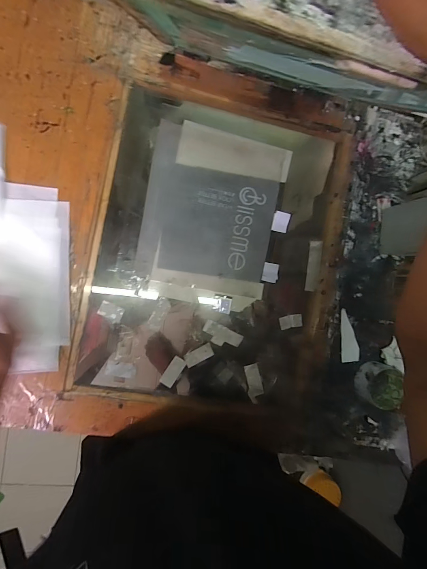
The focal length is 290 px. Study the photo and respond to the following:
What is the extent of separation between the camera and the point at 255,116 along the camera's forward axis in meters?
0.562

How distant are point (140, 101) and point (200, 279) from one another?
342 mm

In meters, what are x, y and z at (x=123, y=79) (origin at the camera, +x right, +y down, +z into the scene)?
(-0.161, -0.370, 0.513)

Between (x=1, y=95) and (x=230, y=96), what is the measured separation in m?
0.395

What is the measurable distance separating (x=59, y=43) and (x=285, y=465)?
906 mm

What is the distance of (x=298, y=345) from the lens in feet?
1.868

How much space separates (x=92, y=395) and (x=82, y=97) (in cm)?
52.9

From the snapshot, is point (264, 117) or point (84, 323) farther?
point (264, 117)

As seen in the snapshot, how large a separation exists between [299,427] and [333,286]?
0.961ft

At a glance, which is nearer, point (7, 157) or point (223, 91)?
point (7, 157)

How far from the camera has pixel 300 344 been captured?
569 mm

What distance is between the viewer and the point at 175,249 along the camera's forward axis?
53.3 centimetres

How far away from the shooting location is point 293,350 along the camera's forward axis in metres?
0.569

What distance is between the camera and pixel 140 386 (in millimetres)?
525

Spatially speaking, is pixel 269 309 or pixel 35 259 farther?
pixel 269 309

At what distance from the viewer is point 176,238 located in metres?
0.530

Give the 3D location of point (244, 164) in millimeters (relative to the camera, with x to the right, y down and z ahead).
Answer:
(60, -235, 559)

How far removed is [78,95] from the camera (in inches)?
19.73

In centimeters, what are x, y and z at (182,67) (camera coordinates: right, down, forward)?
(-5.8, -40.0, 52.5)

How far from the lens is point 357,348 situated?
1.901ft

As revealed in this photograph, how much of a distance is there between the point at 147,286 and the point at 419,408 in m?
0.421
